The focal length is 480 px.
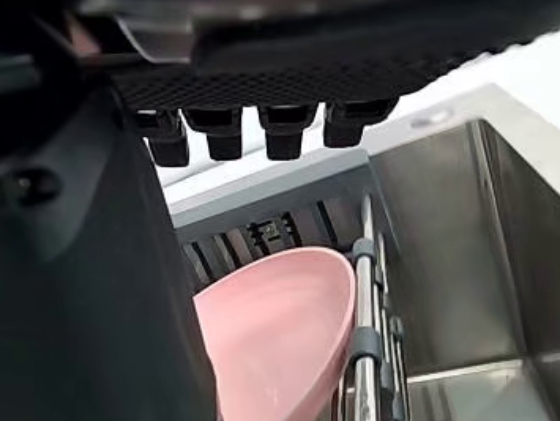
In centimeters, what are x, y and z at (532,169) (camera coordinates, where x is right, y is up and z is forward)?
(11.1, 1.8, 22.2)

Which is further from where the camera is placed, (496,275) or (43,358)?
(496,275)

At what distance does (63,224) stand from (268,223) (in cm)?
30.1

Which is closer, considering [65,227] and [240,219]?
[65,227]

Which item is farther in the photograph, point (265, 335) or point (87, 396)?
point (265, 335)

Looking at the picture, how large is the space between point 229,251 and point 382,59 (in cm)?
31.0

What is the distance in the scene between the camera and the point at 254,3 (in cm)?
5.1

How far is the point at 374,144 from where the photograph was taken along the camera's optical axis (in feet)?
1.124

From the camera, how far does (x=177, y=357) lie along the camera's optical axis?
0.216 feet

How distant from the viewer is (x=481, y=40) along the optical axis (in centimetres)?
6.0

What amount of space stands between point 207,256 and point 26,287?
0.324 metres

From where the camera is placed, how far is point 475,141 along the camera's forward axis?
1.016 ft

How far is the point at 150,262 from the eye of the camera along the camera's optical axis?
0.063 metres

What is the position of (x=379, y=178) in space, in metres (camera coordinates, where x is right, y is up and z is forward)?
(0.066, 0.021, 0.331)

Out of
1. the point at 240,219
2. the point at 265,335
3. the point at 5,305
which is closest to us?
the point at 5,305

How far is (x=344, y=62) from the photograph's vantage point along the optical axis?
0.212ft

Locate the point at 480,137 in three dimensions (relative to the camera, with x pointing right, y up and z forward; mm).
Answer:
(121, 44, 306)

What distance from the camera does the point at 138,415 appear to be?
58 millimetres

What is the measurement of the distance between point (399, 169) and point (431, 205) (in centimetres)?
3.3

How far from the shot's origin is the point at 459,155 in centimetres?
31.5

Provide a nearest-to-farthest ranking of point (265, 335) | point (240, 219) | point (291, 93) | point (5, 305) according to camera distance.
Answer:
1. point (5, 305)
2. point (291, 93)
3. point (265, 335)
4. point (240, 219)

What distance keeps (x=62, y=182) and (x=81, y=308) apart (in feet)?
0.047

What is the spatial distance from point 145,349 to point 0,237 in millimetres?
23
